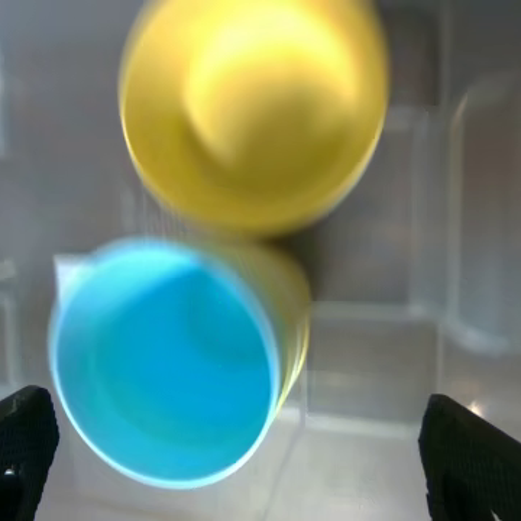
[request] To get the blue cup at column 167, row 362 sliding toward the yellow cup at column 256, row 84, which side of it do I hit, right or left, camera view?
[a] right
[b] left
[reply] b
[request] If the blue cup at column 167, row 362 were spun around to face directly away from the yellow cup at column 256, row 84, which side of the picture would it be facing, right or left?
[a] left
[b] right
[reply] a
[request] To drag a selection box from the center of the blue cup at column 167, row 362 to the center of the yellow cup at column 256, row 84 in top-origin pixel coordinates, would the y displacement be positive or negative?
[a] negative
[b] positive
[reply] a
